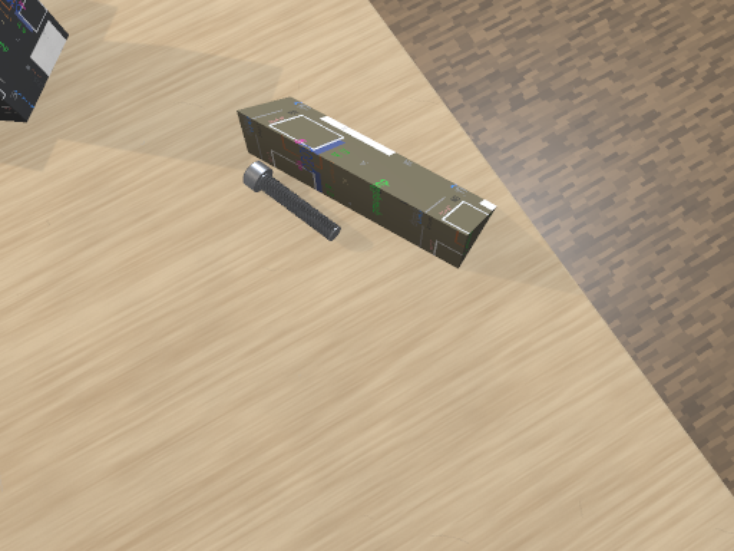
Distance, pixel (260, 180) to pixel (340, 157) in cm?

5.0 cm.

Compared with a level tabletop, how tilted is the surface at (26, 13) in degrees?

74 deg.

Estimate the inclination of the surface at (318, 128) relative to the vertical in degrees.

45 deg.

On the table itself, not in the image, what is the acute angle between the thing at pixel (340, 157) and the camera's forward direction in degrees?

58 deg.

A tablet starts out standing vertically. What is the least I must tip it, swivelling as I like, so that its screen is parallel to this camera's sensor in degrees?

69 deg.

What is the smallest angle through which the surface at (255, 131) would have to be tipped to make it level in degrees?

90 deg.

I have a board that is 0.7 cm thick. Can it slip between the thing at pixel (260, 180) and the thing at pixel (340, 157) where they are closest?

No.

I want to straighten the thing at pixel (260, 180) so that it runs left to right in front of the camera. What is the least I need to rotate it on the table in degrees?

39 deg.

